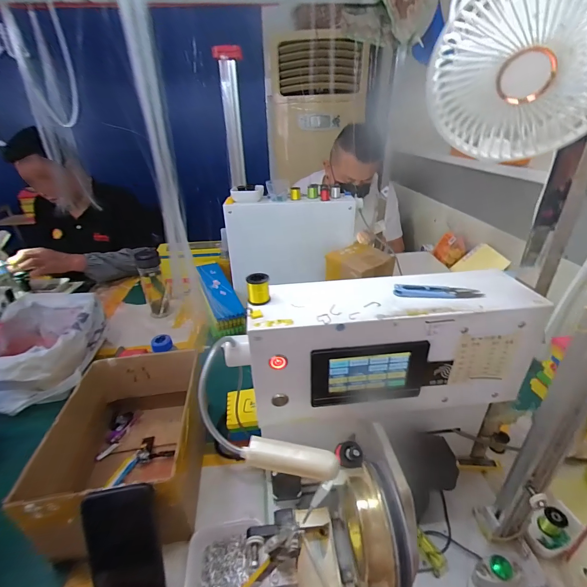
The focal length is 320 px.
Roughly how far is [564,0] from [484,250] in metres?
0.784

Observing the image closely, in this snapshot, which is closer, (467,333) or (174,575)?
(467,333)

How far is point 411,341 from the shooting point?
0.360 metres

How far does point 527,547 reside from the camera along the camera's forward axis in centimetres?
41.9

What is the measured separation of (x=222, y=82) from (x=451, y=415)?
3.041 feet

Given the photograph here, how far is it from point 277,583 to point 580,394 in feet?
1.320

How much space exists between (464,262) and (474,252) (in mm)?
40

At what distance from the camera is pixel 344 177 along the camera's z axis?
117.1 centimetres

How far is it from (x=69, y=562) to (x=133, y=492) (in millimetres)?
170

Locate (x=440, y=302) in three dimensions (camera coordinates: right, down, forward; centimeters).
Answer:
(17.0, 1.0, 37.0)

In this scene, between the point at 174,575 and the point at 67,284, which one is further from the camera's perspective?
the point at 67,284

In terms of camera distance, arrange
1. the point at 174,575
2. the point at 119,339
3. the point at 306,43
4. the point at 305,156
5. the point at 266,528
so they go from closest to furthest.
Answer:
the point at 266,528
the point at 174,575
the point at 119,339
the point at 306,43
the point at 305,156

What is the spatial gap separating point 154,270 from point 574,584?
1135 millimetres

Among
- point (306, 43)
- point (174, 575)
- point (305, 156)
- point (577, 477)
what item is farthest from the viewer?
point (305, 156)

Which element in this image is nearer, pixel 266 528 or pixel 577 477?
pixel 266 528

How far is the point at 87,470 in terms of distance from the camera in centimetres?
54.9

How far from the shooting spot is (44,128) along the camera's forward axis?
0.743m

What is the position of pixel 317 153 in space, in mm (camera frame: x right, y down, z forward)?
(135, -801, 1838)

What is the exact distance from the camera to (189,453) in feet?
1.605

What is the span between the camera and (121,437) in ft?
2.013

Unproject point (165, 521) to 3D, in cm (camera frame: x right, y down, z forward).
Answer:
(-16.4, 29.3, 41.3)

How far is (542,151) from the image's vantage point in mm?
293

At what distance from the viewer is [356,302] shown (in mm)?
374
